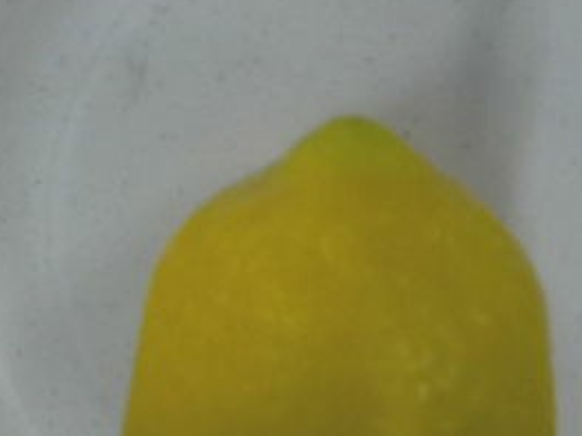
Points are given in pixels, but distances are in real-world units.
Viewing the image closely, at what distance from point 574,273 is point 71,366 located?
3.40 inches

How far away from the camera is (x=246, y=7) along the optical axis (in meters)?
0.159

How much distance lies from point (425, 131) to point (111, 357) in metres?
0.066

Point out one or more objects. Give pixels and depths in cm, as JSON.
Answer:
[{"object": "lemon", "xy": [337, 397], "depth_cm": 12.3}]

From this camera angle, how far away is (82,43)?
0.161m

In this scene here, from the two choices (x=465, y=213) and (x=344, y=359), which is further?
(x=465, y=213)

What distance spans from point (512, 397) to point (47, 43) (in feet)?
0.289

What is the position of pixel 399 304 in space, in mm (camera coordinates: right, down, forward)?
(13, 10, 122)

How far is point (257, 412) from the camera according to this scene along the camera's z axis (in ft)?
0.412

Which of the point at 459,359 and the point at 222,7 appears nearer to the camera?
the point at 459,359

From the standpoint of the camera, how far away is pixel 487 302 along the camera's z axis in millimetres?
128

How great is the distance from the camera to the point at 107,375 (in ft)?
0.592

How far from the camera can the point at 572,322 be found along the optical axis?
17.3cm

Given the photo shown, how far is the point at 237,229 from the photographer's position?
132 mm

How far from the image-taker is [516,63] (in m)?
0.159

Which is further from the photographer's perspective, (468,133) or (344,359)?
(468,133)

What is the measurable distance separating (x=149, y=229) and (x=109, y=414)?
3.5 centimetres

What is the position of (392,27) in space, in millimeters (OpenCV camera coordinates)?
(16, -30, 159)
